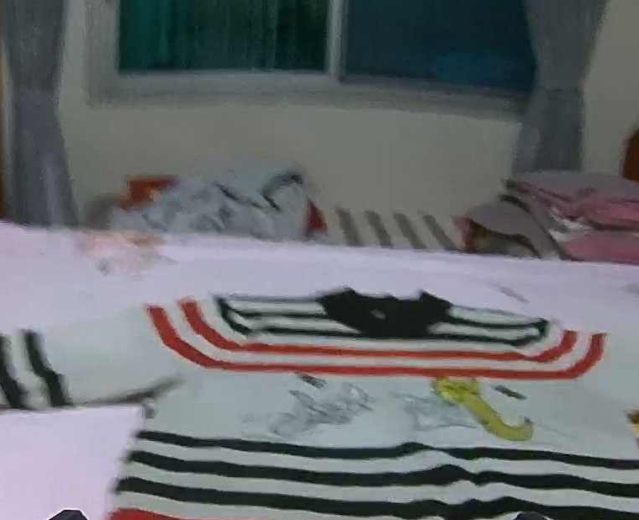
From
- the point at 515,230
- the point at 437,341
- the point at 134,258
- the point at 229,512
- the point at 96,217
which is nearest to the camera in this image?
the point at 229,512

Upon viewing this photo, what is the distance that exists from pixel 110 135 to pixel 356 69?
3.022ft

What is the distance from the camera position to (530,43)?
2144 mm

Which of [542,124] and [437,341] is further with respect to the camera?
[542,124]

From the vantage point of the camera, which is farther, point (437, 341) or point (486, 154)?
point (486, 154)

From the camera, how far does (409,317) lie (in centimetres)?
72.8

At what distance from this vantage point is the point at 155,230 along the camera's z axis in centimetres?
160.7

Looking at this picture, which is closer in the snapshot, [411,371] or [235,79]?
[411,371]

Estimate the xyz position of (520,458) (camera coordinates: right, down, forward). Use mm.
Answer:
(163, 156, 472)

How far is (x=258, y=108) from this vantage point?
222.1 centimetres

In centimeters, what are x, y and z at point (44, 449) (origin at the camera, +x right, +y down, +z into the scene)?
(-21.8, 14.3, 44.7)

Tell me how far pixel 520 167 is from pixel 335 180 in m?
0.696

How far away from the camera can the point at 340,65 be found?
224.2cm

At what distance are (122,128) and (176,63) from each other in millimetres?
308

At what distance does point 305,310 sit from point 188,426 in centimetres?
26.0

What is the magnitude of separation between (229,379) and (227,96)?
1799 mm

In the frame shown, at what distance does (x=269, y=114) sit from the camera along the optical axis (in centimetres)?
222.8

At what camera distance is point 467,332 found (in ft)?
2.294

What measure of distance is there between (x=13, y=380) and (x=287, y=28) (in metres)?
1.931

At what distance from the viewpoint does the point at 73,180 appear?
2.231 meters

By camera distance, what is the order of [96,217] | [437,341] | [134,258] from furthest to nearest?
[96,217], [134,258], [437,341]

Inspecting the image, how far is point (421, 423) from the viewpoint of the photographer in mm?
520

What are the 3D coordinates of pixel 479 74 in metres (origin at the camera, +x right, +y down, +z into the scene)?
(0.600, -0.717, 2.277)
